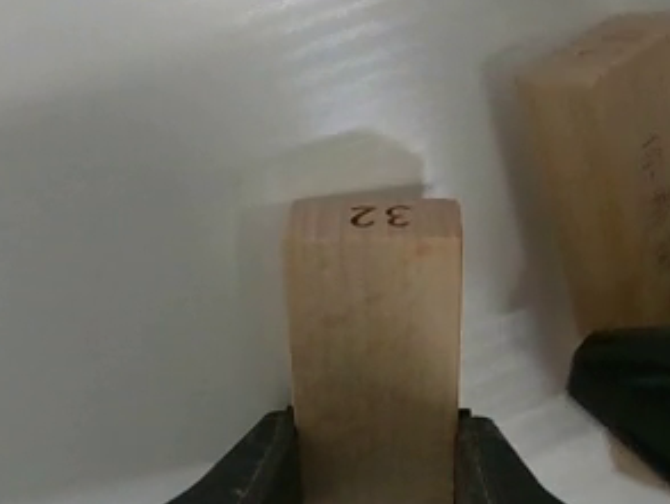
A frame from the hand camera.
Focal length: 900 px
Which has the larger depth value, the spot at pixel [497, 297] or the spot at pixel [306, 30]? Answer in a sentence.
From the camera's viewpoint, the farther of the spot at pixel [497, 297] and the spot at pixel [306, 30] is the spot at pixel [497, 297].
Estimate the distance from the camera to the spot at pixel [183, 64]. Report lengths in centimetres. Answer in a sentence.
The z-distance from the camera to the spot at pixel [183, 64] is 12.1 cm.
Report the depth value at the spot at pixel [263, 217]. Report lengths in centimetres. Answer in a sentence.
The spot at pixel [263, 217] is at a depth of 13.3 cm.
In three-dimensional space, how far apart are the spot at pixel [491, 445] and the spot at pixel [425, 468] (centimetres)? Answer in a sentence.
The distance separating the spot at pixel [491, 445] and the spot at pixel [425, 468] is roughly 1.9 cm.
